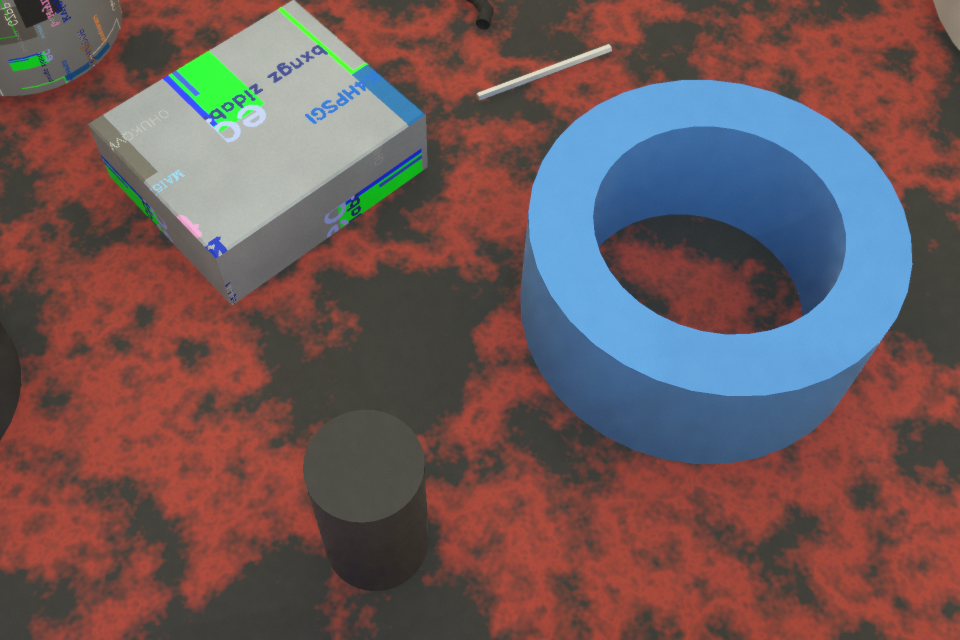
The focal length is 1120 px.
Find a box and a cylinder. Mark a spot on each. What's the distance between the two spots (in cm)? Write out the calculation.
Box: at (262, 148), depth ~ 37.1 cm
Cylinder: at (369, 498), depth ~ 28.1 cm
Offset across the image ~ 11.1 cm
Depth offset = 37.1 - 28.1 = 9.0 cm
Distance = sqrt(offset across the image**2 + depth offset**2) = sqrt(11.1**2 + 9.0**2) = 14.3 cm
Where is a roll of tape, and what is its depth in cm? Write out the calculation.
Location: (744, 186)
Opposite edges: (594, 427), (807, 107)
Apparent span = sqrt((807 - 594)**2 + (427 - 107)**2) = 384 px
Physical span ~ 12.4 cm
Depth = focal length * physical span / apparent span = 1120 * 12.4 / 384 = 36.2 cm
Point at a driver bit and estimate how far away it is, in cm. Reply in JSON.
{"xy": [543, 72], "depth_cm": 42.7}
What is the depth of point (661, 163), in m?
0.370
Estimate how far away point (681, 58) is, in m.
0.436
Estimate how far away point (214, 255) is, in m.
0.350
